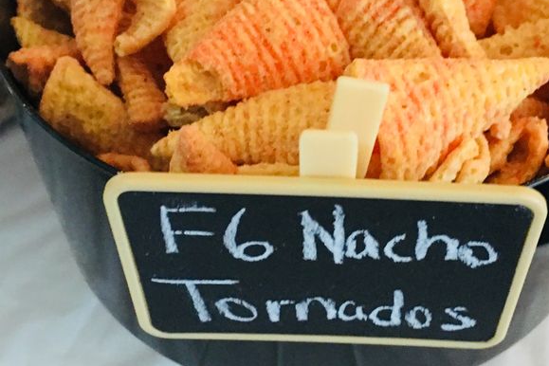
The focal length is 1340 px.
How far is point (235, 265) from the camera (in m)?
0.254
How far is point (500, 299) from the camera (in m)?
0.264
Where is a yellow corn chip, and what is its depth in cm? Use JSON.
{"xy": [444, 104], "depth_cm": 24.8}
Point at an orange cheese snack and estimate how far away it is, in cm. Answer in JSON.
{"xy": [264, 43], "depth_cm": 26.1}
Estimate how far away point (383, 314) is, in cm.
26.5
